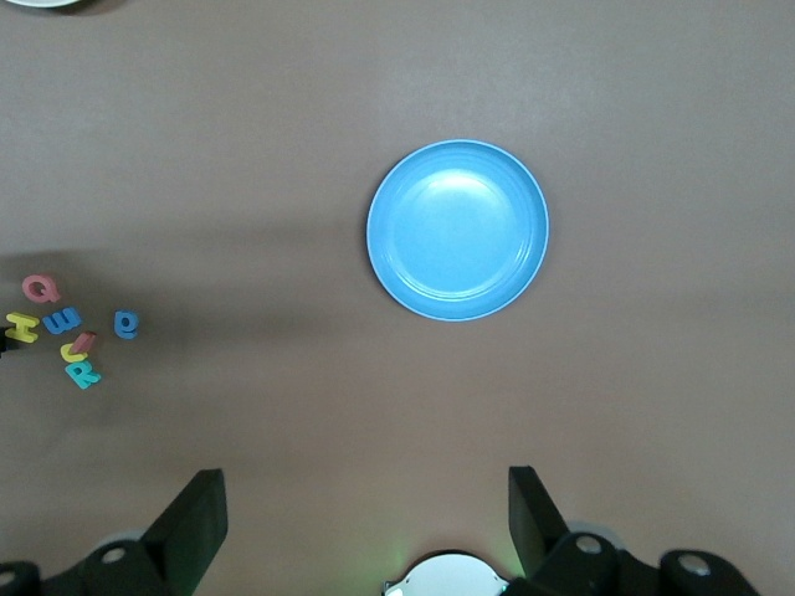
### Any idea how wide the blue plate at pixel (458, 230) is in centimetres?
19.7

